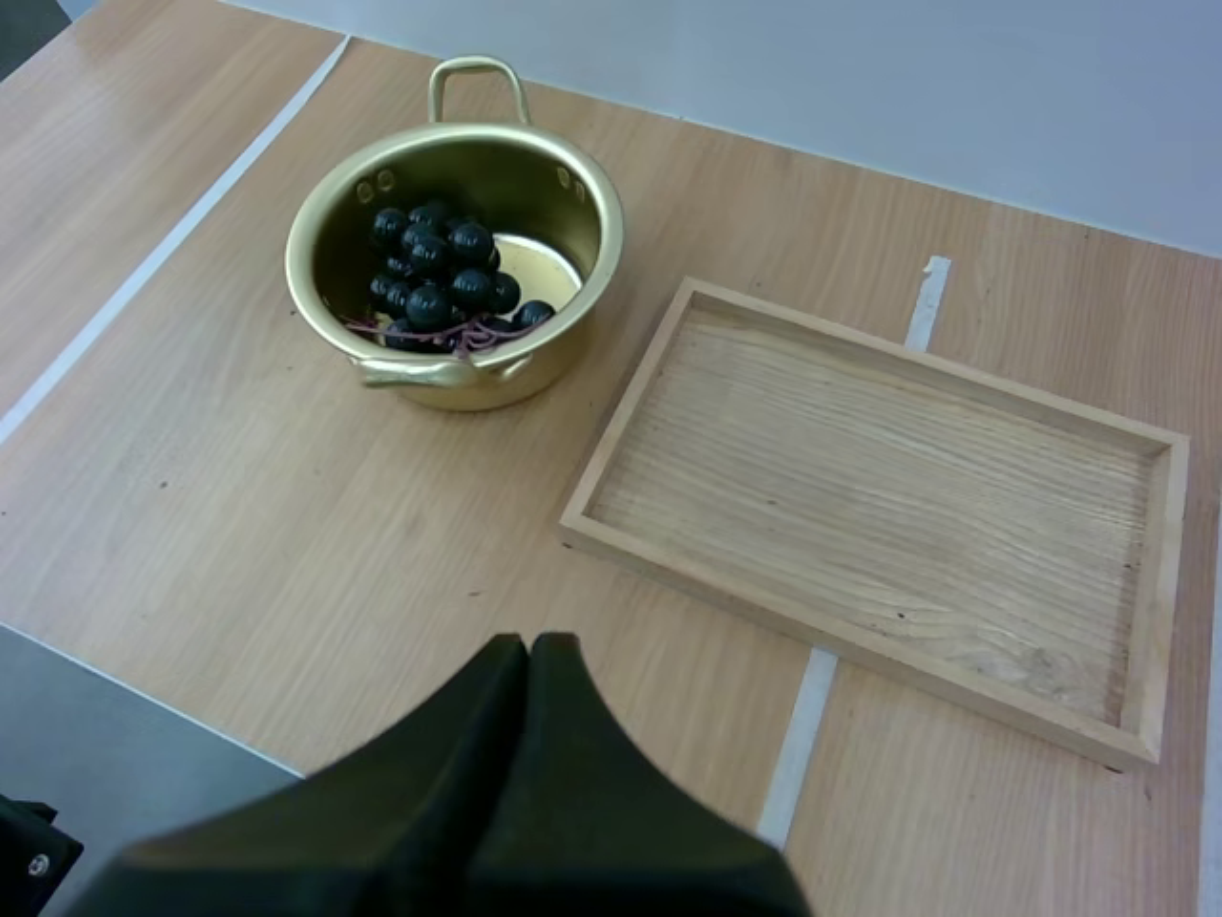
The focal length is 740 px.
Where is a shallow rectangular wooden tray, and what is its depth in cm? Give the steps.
Location: (879, 480)
Edge pixels: (627, 389), (1175, 613)
Size in pixels = √((1175 - 627)² + (613 - 389)²) = 592 px
Actual size ≈ 26.3 cm
Distance = focal length · actual size / size in pixels = 740 · 26.3 / 592 = 32.9 cm
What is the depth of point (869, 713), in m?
0.321
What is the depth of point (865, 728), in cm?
31.8
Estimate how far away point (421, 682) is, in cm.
33.3
